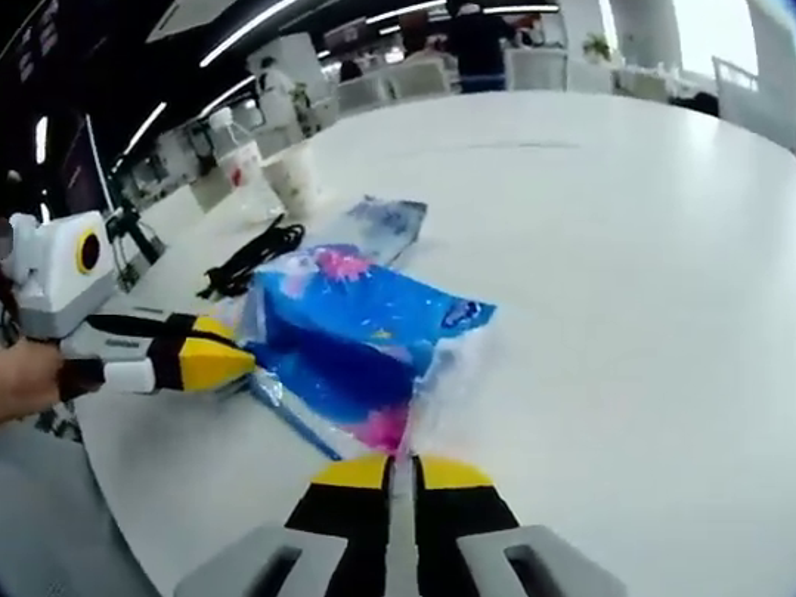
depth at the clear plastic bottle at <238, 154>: 13.0 inches.
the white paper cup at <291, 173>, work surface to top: 3.1 inches.
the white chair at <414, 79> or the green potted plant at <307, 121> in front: The white chair.
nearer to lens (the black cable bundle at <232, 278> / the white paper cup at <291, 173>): The black cable bundle.
